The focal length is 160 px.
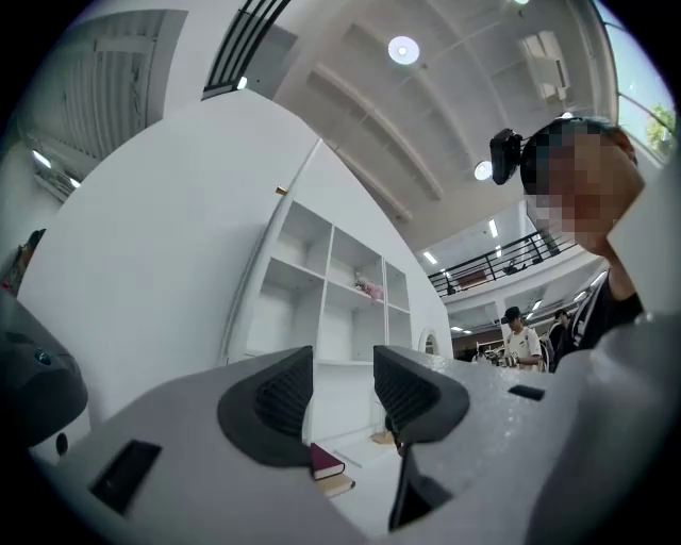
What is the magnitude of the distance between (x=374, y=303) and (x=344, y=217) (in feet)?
2.626

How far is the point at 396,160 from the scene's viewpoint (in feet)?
13.101

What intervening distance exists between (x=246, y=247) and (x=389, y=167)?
16.309 ft

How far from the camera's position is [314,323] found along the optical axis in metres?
0.583

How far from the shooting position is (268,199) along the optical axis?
0.866 metres

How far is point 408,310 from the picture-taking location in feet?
3.320

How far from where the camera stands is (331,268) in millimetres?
1015

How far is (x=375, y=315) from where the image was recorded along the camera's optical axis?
2.861 ft

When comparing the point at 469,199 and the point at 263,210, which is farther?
the point at 469,199

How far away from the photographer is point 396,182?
4.614 meters

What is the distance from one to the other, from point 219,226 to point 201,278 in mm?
263

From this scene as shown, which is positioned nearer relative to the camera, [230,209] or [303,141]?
[230,209]

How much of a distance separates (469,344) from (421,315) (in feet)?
22.035

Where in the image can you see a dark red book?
(325,461)

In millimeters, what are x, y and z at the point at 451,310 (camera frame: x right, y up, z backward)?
(2818, -1057, -3643)

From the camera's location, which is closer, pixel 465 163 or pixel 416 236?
pixel 465 163

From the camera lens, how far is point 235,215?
701mm

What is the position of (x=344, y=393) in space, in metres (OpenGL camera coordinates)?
(0.007, -0.677, -0.752)
